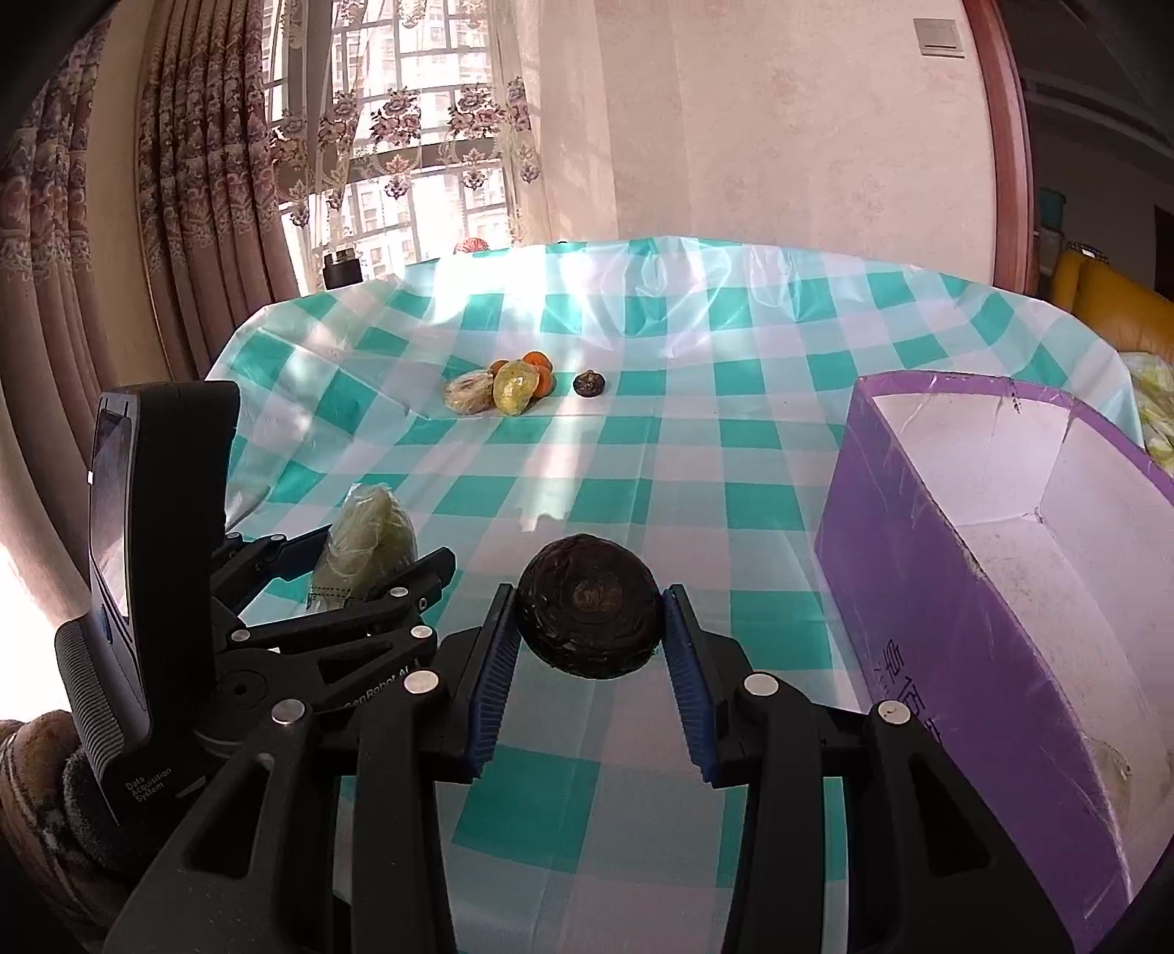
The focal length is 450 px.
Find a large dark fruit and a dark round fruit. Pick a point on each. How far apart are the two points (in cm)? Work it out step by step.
Large dark fruit: pixel (588, 610), depth ~ 11.1 cm
Dark round fruit: pixel (588, 385), depth ~ 49.4 cm
Difference in the image plane ~ 14.4 cm
Depth difference = 49.4 - 11.1 = 38.3 cm
Total distance = sqrt(difference in the image plane**2 + depth difference**2) = sqrt(14.4**2 + 38.3**2) = 40.9 cm
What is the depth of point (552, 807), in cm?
15.9
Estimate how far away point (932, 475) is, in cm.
24.5
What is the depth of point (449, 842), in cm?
14.5
